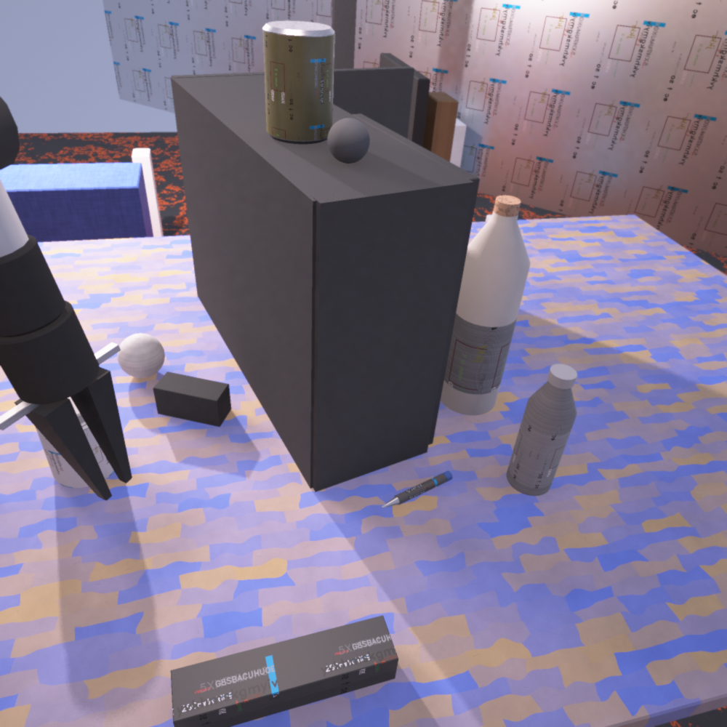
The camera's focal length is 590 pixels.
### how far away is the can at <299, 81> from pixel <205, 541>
50.8 cm

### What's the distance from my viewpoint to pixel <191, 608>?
60.3 cm

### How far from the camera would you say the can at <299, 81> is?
60.7 cm

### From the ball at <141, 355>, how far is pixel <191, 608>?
38.9 cm

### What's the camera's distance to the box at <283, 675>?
51.7 cm

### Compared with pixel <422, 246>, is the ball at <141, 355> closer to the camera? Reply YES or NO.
NO

